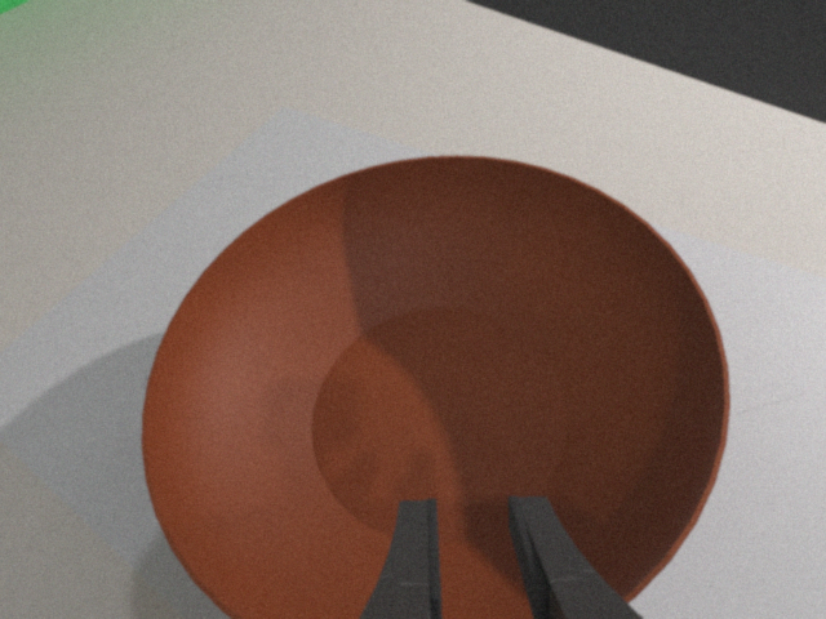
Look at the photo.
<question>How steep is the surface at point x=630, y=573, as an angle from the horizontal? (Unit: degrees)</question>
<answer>68</answer>
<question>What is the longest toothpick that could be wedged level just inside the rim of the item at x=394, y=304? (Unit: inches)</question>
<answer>9</answer>
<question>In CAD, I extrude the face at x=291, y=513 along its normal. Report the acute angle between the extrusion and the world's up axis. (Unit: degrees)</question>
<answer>35</answer>
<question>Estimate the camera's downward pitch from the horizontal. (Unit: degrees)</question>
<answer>53</answer>
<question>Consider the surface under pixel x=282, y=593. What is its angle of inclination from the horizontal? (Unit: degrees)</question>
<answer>54</answer>
